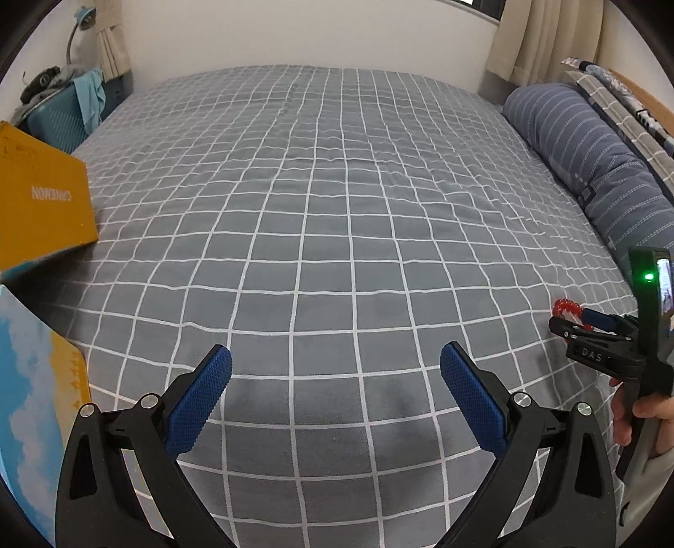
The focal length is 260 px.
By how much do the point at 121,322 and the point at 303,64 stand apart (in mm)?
952

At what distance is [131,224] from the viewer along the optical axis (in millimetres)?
259

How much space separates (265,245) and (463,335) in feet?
0.673

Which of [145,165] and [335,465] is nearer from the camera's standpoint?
[335,465]

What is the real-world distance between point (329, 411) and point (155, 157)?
51.7cm

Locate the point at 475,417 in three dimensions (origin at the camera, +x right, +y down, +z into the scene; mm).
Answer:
(50, 51, 73)

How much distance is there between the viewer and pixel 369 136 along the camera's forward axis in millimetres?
449

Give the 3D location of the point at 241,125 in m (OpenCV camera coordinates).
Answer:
(-0.197, -0.319, 0.454)

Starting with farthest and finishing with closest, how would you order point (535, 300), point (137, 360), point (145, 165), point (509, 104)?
point (509, 104), point (145, 165), point (535, 300), point (137, 360)

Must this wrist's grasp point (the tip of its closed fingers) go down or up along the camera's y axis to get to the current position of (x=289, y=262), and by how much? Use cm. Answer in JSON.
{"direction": "up", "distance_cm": 4.9}

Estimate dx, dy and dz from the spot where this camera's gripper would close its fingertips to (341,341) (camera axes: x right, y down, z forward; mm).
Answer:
(5, 14, 64)

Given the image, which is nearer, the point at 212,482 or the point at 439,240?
the point at 212,482

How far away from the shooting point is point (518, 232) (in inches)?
12.55

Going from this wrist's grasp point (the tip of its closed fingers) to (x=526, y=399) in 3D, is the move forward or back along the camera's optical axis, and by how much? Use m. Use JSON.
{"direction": "back", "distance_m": 0.069}

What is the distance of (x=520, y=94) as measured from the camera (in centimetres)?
54.2

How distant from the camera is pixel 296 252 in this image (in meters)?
0.248

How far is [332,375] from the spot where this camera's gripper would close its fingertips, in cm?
5.8

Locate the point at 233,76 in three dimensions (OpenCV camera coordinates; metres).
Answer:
(-0.332, -0.657, 0.608)

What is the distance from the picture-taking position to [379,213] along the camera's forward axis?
0.986ft

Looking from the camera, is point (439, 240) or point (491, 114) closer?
point (439, 240)

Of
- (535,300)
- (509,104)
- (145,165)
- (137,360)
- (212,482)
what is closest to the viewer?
(212,482)

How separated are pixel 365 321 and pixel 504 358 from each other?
135 mm

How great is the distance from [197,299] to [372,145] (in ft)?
1.275

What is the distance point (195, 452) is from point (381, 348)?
159 mm

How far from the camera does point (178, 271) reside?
21.9 centimetres

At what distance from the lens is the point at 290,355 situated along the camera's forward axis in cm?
18.4

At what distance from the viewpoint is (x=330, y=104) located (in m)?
0.548
